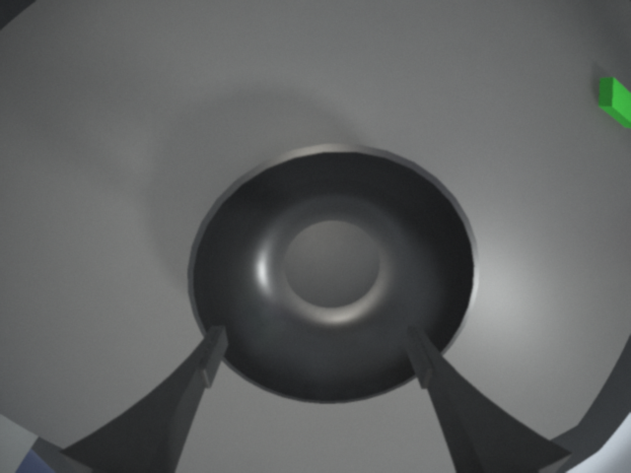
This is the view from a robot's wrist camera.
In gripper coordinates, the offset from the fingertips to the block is 0.23 m to the right, 0.13 m up and 0.06 m forward.
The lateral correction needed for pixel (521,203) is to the right.
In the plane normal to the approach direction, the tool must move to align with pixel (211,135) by 0.06 m to the left and 0.08 m up.
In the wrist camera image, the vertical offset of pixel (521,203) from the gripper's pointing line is 0.04 m up.
